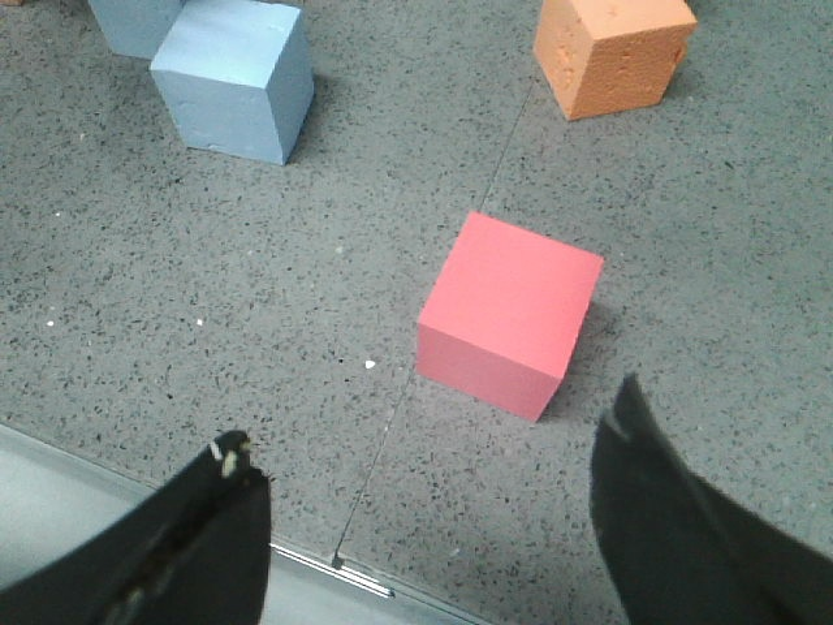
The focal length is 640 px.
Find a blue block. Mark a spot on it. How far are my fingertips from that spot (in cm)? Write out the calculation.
Where the fingertips would meet: at (428, 473), depth ≈ 11.7 cm
Blue block: at (229, 68), depth ≈ 32.3 cm
Forward = object depth - fingertip depth = 32.3 - 11.7 = 20.6 cm
Right of the fingertips ≈ -9.4 cm
Down from the fingertips ≈ -14.6 cm
Distance = √(forward² + right² + down²) = √(20.6² + (-9.4)² + (-14.6)²) = 26.9 cm
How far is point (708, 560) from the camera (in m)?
0.07
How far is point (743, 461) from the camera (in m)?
0.29
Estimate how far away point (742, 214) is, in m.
0.36
